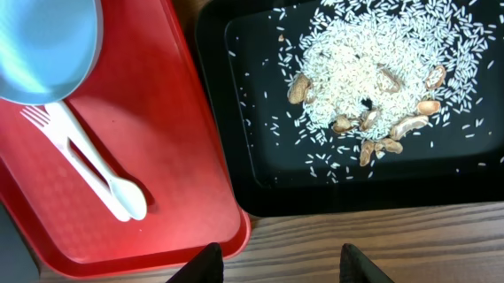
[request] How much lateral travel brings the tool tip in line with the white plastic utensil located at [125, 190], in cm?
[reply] 17 cm to the left
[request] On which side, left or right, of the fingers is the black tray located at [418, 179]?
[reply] right
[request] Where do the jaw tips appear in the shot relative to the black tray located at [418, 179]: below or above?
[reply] below
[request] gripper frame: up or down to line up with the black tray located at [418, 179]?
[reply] down
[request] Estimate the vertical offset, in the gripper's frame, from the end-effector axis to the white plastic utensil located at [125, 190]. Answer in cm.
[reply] 10 cm down
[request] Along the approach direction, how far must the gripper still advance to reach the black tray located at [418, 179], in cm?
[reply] ~16 cm
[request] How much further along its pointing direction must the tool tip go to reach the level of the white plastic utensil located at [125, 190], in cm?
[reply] ~20 cm
